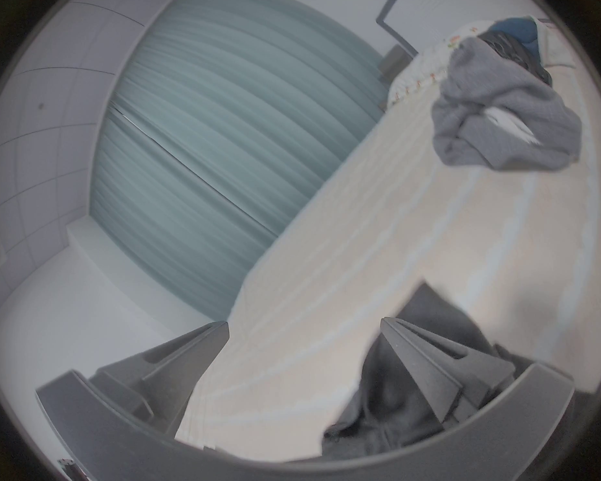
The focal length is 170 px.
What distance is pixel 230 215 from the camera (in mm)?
1341

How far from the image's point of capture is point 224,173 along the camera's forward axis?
47.11 inches

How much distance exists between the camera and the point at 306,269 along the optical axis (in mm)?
401

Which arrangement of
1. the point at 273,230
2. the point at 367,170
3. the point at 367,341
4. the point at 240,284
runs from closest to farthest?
the point at 367,341
the point at 367,170
the point at 273,230
the point at 240,284

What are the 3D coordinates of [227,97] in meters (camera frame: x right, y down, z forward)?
(-0.541, -1.056, 0.941)

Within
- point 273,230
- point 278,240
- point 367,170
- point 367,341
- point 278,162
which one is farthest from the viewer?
point 273,230

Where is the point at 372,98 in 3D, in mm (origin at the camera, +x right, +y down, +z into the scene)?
(556, -1086, 980)

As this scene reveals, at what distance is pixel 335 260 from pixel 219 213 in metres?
1.307

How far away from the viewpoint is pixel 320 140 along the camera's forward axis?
42.48 inches

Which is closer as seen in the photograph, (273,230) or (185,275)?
(273,230)

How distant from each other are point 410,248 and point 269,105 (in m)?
1.301

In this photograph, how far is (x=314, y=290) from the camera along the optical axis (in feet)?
1.006

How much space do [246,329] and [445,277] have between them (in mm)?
528

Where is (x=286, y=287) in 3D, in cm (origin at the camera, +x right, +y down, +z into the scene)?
(-3.8, 12.5, 43.1)

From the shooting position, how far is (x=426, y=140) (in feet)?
0.876

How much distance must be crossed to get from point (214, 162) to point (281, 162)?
0.544 m

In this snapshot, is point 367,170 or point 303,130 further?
point 303,130

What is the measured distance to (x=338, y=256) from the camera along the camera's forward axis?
0.316 metres

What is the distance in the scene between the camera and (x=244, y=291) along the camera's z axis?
0.931 metres

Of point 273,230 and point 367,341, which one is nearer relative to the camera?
point 367,341

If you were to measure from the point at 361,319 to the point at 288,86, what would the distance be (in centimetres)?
139.0

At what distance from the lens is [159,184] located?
1.229 meters

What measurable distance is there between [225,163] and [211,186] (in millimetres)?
224
